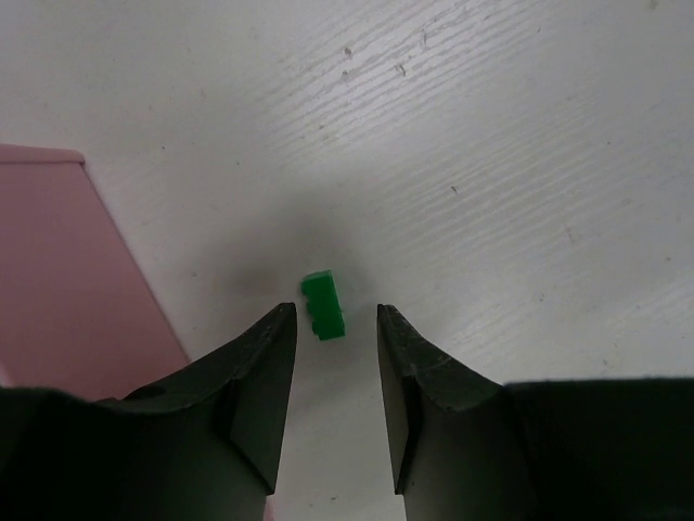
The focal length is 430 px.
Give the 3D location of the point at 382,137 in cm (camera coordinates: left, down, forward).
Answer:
(-1.1, -4.5, 14.7)

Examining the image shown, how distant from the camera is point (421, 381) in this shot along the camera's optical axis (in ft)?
0.26

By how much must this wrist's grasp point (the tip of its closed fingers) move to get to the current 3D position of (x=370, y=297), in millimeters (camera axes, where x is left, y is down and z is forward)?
(-13, -4, 10)

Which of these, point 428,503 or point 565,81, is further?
point 565,81

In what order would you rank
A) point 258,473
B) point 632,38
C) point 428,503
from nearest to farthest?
point 428,503 < point 258,473 < point 632,38

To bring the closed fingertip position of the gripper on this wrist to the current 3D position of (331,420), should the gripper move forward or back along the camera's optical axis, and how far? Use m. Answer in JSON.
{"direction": "forward", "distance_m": 0.022}

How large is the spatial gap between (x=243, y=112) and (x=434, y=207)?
0.243 ft

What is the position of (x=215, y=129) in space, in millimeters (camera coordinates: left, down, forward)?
(46, -47, 145)

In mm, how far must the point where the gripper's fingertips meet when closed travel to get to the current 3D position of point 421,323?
36

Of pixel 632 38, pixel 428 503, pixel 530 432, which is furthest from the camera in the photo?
pixel 632 38

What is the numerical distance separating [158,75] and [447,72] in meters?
0.10

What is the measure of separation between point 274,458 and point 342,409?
0.06m

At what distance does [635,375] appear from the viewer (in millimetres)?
169

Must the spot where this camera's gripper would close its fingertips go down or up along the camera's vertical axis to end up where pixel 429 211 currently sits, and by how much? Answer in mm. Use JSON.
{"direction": "up", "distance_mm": 36}

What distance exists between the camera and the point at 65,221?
0.403 ft

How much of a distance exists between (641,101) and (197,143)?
0.505 feet

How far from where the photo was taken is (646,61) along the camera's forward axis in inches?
5.60

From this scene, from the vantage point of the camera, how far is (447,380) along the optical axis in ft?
0.26

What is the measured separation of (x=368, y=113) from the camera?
0.14 meters

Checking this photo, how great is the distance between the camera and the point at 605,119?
14.6 centimetres

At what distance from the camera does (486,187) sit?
15.1cm

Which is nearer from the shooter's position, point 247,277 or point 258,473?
point 258,473

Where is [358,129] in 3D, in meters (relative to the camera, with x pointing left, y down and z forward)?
(-0.003, -0.047, 0.146)

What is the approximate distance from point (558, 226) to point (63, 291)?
15.7cm

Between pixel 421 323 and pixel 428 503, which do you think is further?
pixel 421 323

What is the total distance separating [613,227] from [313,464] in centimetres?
14.9

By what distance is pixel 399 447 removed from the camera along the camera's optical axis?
8.5 cm
